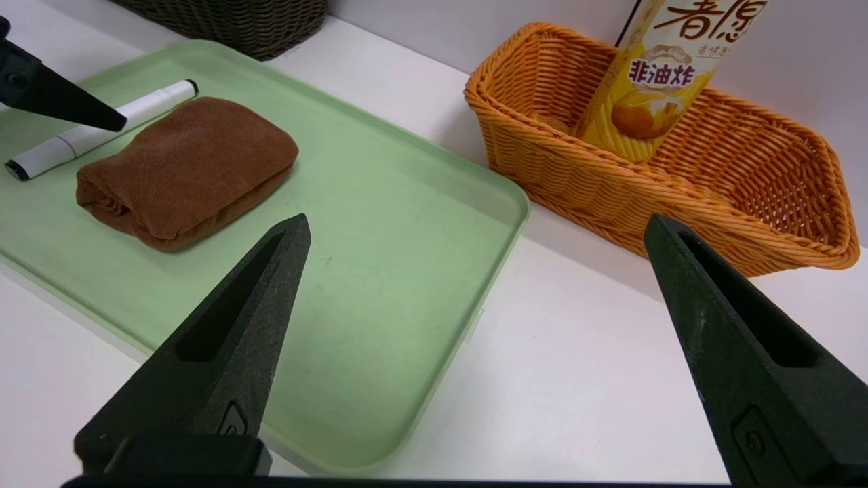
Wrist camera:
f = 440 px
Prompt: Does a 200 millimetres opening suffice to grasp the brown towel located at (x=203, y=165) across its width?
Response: yes

